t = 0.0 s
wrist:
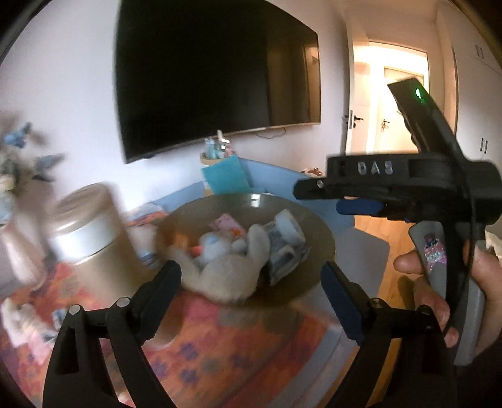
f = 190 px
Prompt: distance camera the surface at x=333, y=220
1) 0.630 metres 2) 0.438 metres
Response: 2) 0.438 metres

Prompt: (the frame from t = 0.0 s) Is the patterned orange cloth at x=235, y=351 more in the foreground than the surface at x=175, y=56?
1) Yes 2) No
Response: 1) Yes

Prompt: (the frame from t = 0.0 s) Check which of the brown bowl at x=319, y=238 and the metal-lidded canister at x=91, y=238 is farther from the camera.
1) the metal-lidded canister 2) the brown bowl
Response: 2) the brown bowl

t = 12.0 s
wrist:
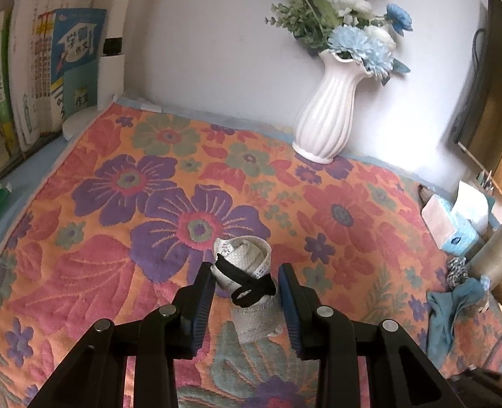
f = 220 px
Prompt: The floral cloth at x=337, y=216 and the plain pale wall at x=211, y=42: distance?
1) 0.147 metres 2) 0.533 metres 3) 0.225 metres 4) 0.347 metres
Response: 4) 0.347 metres

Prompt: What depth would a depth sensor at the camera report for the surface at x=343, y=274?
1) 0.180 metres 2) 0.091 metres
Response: 1) 0.180 metres

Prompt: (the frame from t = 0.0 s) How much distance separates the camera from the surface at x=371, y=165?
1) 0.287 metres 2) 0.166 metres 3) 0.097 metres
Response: 3) 0.097 metres

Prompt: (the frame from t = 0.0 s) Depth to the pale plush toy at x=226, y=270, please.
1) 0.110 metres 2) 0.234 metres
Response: 2) 0.234 metres

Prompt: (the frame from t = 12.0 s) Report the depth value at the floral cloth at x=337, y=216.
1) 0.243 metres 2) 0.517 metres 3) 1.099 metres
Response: 1) 0.243 metres

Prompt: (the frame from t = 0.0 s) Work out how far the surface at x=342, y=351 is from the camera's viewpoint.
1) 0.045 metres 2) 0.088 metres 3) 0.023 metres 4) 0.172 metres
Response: 4) 0.172 metres

